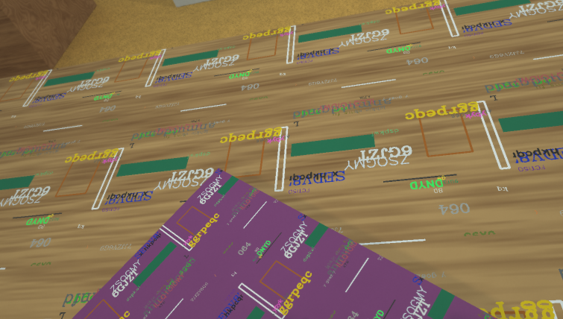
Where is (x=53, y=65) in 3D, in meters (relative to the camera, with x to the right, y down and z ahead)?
(-1.074, -0.444, 1.950)

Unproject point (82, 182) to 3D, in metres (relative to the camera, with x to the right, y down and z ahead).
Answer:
(-0.172, 0.020, 0.358)

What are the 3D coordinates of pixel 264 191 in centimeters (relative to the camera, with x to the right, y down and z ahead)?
(-1.3, 2.3, 30.2)

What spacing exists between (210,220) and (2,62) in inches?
83.86

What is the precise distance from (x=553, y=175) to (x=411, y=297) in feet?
0.43

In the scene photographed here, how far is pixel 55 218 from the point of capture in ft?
1.11

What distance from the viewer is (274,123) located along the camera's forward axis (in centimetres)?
34.7

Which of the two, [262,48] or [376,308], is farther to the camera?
[262,48]

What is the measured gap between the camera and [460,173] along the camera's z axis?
270mm

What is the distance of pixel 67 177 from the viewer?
0.37 m

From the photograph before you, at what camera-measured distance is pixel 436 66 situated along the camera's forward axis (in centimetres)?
34.2

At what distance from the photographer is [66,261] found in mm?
305

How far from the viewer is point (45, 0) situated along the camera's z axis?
194.4 centimetres

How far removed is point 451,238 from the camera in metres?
0.24

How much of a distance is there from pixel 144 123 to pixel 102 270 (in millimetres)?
150

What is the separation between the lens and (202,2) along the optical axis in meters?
2.03

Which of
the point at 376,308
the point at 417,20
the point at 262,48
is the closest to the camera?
the point at 376,308

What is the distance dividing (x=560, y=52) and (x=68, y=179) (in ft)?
1.39

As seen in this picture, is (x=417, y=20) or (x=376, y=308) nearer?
(x=376, y=308)

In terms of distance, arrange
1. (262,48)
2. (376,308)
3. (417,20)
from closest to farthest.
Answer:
1. (376,308)
2. (417,20)
3. (262,48)

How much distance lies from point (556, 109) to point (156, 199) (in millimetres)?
301

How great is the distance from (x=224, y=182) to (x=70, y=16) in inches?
87.36
